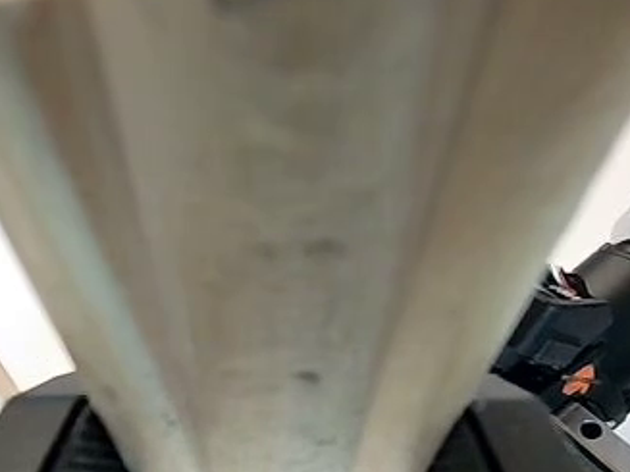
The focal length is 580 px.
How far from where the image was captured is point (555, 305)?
18.4 cm

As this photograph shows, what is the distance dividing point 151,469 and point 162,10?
57mm

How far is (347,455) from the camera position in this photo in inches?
2.72

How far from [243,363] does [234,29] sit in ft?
0.10

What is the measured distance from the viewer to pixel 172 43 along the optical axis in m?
0.04

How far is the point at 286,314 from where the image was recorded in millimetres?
55

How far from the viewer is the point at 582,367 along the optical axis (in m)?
0.20

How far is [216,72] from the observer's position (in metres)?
0.04

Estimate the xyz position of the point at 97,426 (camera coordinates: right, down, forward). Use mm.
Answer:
(-27, 23, 67)

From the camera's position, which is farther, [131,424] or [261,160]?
[131,424]

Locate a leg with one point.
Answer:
(295, 259)

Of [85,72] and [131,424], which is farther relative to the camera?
[131,424]

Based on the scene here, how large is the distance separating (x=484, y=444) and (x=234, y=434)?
0.094 feet

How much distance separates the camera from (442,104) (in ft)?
0.15

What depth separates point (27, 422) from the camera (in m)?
0.06

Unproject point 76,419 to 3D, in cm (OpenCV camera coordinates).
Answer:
(-2.8, 2.1, 6.5)
